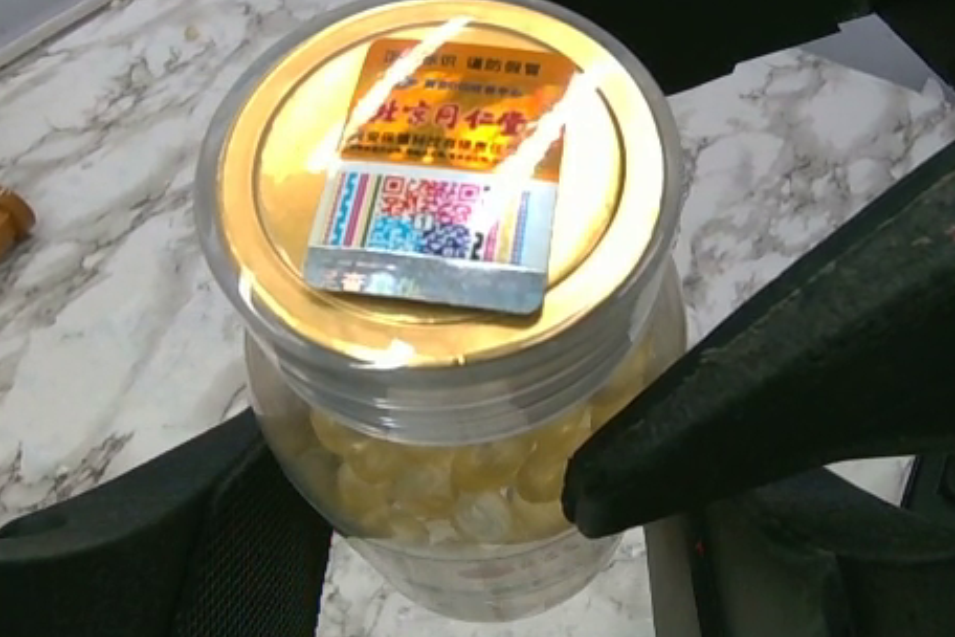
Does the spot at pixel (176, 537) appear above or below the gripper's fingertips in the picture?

Below

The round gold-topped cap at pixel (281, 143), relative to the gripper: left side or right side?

Left

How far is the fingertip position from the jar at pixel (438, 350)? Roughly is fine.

9 cm

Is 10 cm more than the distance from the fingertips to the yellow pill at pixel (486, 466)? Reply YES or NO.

YES

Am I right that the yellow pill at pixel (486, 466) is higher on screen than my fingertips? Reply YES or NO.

NO

